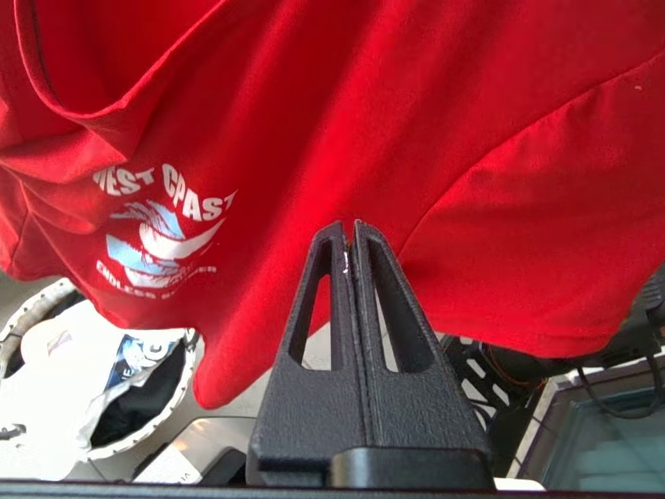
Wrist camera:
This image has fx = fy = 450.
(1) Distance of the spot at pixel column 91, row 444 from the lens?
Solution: around 0.794m
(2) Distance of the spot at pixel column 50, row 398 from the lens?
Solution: around 0.767m
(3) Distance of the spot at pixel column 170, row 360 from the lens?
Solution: around 0.866m
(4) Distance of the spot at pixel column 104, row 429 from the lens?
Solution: around 0.809m
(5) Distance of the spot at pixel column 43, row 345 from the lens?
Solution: around 0.797m
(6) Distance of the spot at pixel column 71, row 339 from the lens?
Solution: around 0.815m
